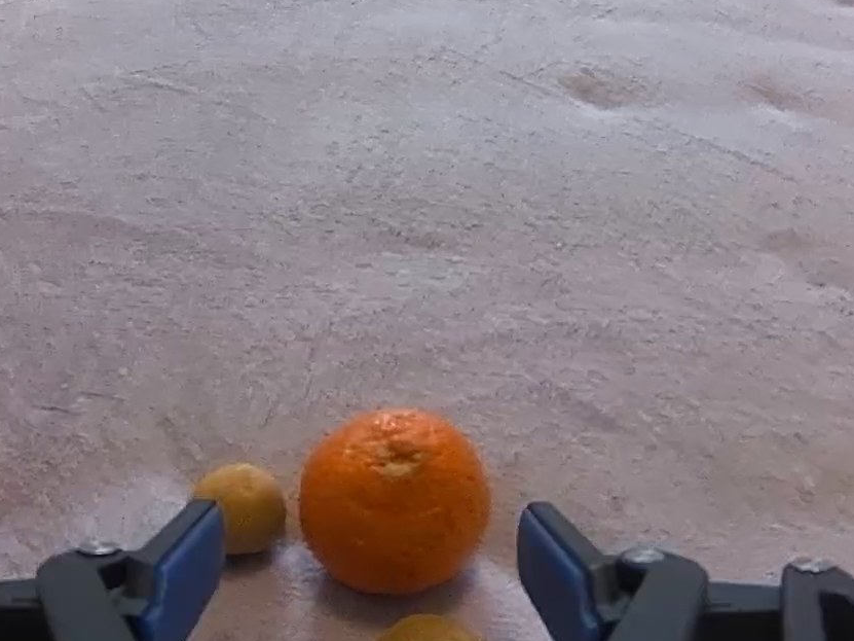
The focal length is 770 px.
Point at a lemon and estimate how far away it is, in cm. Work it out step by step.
Position in the image: (249, 497)
Opposite edges: (222, 466), (268, 548)
Span in pixels = √((268 - 222)² + (548 - 466)²) = 94 px
True span ≈ 2.5 cm
Depth = focal length · true span / span in pixels = 770 · 2.5 / 94 = 20.5 cm
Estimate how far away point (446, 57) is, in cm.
39.0
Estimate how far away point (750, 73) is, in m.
0.380
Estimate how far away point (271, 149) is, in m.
0.334
